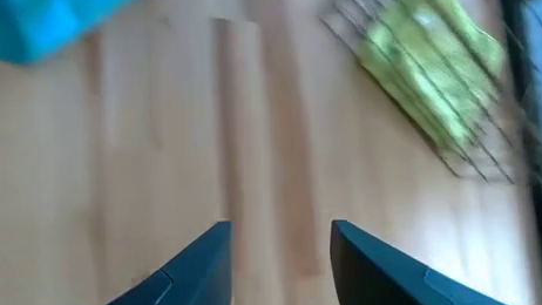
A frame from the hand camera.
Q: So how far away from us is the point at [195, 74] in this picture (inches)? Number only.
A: 12.2
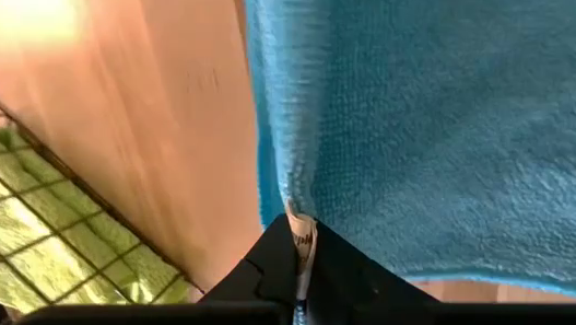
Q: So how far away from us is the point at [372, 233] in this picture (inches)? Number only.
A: 5.4
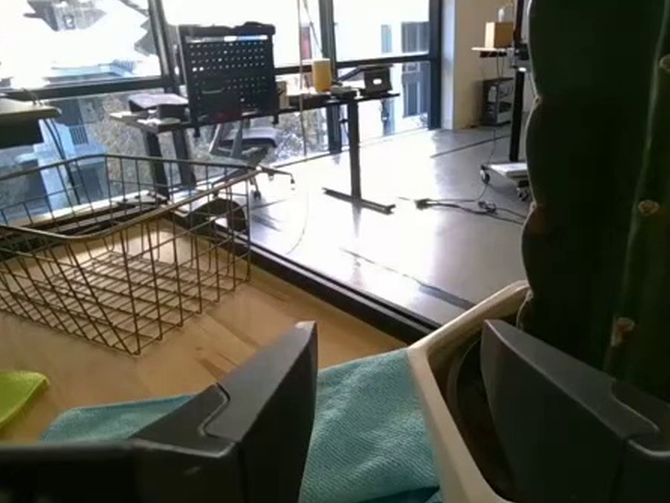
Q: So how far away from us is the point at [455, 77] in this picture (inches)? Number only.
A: 195.7
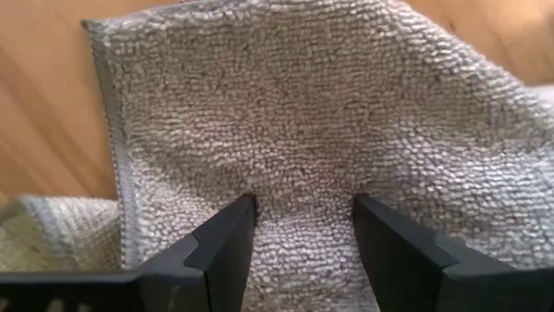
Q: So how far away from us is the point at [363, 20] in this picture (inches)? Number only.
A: 3.7
